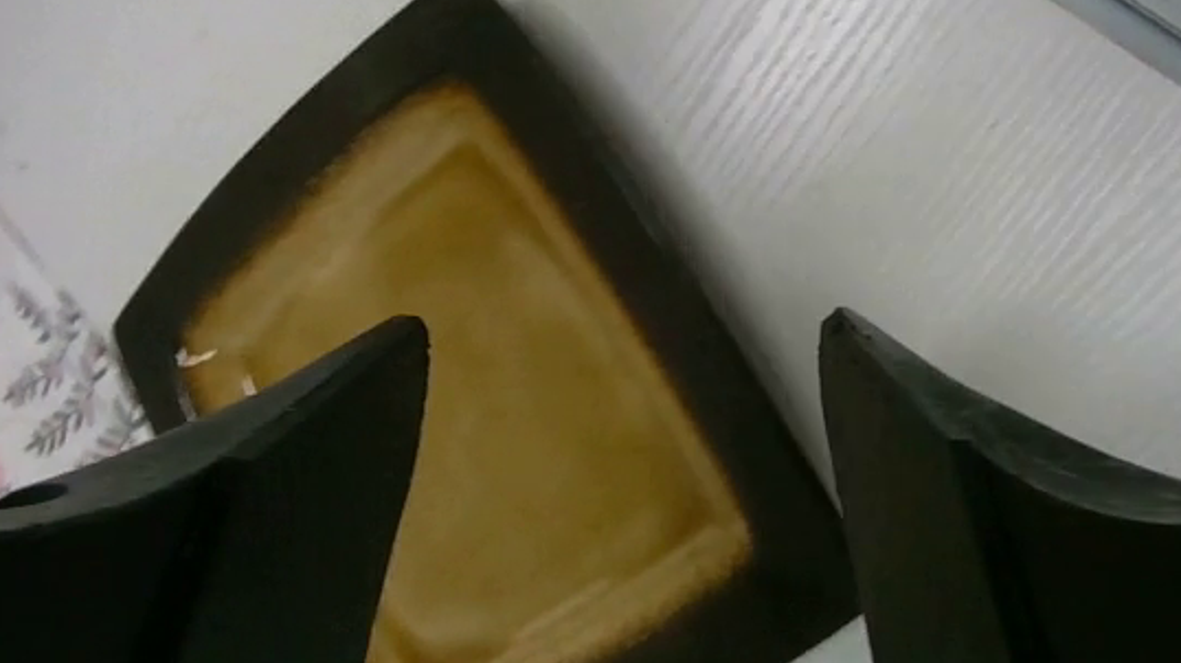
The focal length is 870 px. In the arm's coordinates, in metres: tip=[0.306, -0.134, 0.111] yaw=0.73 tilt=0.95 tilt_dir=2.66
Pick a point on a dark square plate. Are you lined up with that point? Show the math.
Dark square plate: at (620, 549)
Spot straight below the gripper: (782, 285)
Error right in the image ≈ -0.044 m
Error up in the image ≈ -0.073 m
Image right, in the arm's axes = (cos(yaw), sin(yaw)) = (cos(0.73), sin(0.73)) = (0.745, 0.667)
Image up, in the arm's axes = (-sin(yaw), cos(yaw)) = (-0.667, 0.745)
Move = error right × image right + error up × image up = -0.044 × (0.745, 0.667) + (-0.073) × (-0.667, 0.745) = (0.016, -0.084) m
Goal = tip + move = (0.306, -0.134) + (0.016, -0.084) = (0.322, -0.218) m
Distance to move = √(0.016² + (-0.084)²) = 0.086 m
Lined up (within 0.02 m)? 0.086 ≥ 0.02, so no
